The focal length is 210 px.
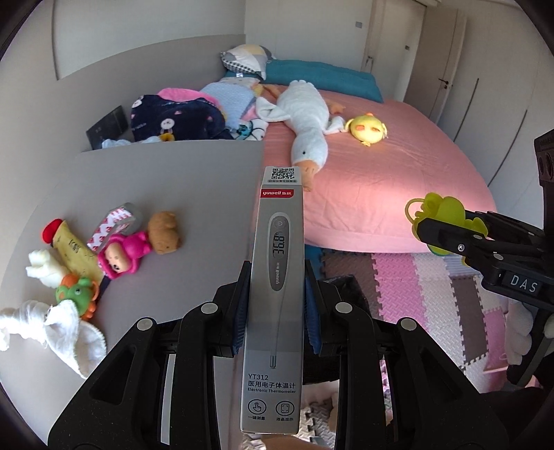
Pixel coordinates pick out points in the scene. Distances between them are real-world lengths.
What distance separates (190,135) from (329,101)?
105.0 cm

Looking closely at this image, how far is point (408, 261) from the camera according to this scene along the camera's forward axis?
1053 mm

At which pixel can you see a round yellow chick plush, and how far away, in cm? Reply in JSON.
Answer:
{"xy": [367, 129], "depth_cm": 91.7}

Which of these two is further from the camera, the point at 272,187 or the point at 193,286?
the point at 193,286

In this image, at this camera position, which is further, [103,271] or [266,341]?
[103,271]

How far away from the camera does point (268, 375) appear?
74 millimetres

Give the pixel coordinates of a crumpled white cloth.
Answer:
(65, 329)

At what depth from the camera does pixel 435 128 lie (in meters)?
1.314

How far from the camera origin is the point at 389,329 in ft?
0.224

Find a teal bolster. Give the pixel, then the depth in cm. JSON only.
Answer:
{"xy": [322, 74], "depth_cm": 146.0}

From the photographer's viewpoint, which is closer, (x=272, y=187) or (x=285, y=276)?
(x=285, y=276)

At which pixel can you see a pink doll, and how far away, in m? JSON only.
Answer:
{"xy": [119, 254], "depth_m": 0.162}

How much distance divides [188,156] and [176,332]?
31.2 cm

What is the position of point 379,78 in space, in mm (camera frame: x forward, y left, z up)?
(3060, -1928, 2689)

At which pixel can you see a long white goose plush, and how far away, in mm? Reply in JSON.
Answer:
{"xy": [306, 115], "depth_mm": 862}

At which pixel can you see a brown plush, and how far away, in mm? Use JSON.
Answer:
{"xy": [165, 232], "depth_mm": 194}

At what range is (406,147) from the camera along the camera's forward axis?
3.280 ft

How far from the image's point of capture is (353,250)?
1.035 meters

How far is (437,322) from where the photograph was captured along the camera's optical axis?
80.1cm

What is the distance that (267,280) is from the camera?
3.97 inches

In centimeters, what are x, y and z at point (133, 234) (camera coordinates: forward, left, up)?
(18.2, 14.8, -1.5)

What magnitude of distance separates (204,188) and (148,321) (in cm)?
23.1

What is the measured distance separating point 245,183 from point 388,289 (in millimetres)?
979
